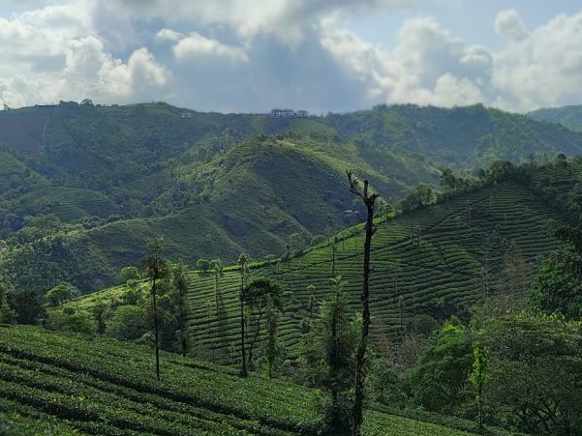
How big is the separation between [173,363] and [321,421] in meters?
25.6

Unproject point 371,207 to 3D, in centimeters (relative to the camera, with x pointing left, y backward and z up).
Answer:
(-273, -1877, 34)

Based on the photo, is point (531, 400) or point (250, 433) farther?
point (531, 400)

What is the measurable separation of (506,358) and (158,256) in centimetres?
3624

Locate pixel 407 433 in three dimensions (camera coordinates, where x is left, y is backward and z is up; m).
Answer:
(-8.88, -41.85, -16.58)

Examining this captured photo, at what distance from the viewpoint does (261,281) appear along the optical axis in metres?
74.0

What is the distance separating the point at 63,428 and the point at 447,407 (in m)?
58.1

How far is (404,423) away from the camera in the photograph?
4848 centimetres

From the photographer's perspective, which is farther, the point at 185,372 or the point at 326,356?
the point at 185,372

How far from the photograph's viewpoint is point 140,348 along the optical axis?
64538mm

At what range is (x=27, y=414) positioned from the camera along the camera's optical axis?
22.5 meters

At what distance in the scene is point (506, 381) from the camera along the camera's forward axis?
5510 centimetres

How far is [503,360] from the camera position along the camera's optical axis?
55551 mm

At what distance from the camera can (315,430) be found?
34568mm

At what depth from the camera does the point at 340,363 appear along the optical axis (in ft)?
133

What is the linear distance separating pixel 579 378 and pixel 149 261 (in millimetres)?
42029

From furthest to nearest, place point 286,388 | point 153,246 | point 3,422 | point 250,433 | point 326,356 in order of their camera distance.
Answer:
point 286,388 → point 153,246 → point 326,356 → point 250,433 → point 3,422

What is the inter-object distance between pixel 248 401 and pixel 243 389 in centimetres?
731

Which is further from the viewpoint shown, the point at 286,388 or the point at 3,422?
the point at 286,388

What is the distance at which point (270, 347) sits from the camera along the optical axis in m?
74.4

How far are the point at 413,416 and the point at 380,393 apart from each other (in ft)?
50.7

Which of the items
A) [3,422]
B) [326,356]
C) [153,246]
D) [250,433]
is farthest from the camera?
[153,246]

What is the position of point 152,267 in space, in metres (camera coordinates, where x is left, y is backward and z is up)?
(11.75, -46.58, -4.25)
